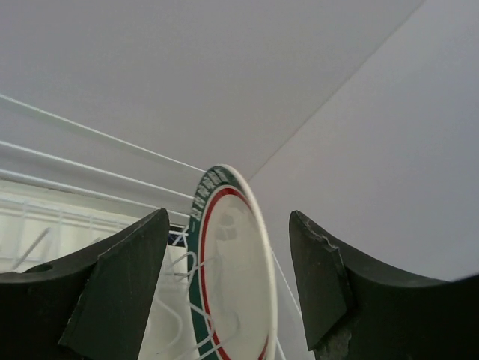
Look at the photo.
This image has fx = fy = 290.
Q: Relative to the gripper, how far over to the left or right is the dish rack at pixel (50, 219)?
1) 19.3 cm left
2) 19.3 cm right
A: 1)
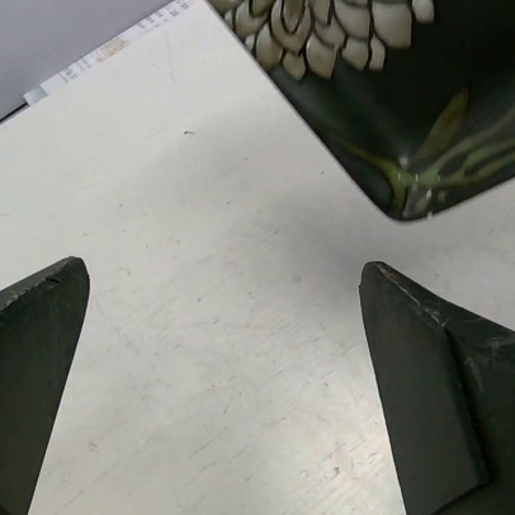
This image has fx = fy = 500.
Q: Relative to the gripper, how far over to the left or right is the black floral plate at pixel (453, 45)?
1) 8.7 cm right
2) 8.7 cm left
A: 1)
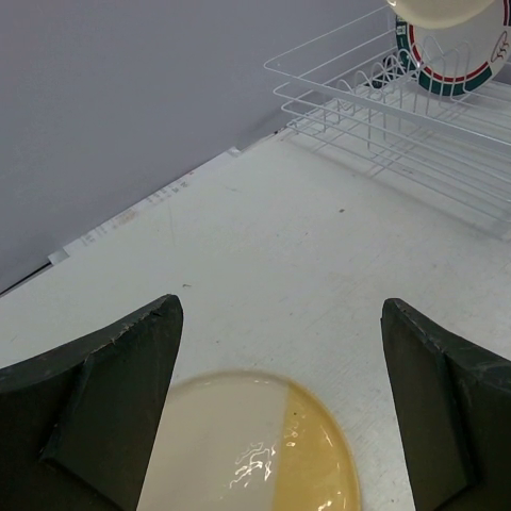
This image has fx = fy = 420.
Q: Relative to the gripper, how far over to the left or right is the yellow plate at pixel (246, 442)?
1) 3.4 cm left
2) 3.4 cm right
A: 1)
